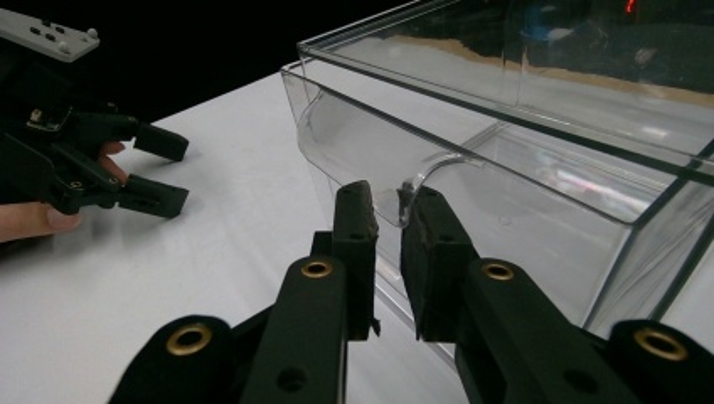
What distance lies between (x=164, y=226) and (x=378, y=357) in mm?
188

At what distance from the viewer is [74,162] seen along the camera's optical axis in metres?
0.225

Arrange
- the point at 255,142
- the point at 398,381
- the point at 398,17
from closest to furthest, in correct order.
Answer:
the point at 398,381 → the point at 398,17 → the point at 255,142

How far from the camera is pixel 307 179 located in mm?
286

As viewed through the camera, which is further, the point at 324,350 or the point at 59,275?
the point at 59,275

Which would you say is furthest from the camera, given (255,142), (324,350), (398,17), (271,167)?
(255,142)

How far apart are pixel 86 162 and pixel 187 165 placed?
102 millimetres

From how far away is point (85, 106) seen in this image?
28.1cm

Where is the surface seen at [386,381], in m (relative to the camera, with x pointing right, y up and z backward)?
(0.013, -0.078, -0.158)

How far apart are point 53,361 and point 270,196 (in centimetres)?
15.5

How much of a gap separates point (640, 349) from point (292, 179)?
255mm

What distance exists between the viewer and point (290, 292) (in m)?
0.065

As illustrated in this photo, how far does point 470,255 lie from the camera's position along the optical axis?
0.075 m

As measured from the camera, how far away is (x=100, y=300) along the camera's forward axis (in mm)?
220

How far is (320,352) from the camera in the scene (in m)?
0.052

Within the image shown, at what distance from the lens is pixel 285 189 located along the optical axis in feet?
0.916

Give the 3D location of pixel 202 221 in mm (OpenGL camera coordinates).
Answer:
(-111, -14, -264)

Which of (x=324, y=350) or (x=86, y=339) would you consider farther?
(x=86, y=339)

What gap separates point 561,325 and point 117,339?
0.220 m

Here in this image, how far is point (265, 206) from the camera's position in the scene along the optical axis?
0.876ft

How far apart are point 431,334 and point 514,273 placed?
25 millimetres

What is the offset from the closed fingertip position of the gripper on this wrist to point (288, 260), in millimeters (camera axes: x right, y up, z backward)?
(-50, -29, -110)

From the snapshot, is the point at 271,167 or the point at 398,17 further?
the point at 271,167

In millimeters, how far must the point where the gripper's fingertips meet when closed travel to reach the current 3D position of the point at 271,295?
116

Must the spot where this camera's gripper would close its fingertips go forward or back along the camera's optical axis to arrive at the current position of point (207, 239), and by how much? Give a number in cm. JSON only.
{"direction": "forward", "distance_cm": 13.6}

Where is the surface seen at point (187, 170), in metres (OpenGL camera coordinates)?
(-0.150, 0.027, -0.324)

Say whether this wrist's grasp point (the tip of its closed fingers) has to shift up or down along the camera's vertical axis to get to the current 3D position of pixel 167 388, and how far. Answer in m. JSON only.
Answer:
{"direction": "down", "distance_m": 0.019}
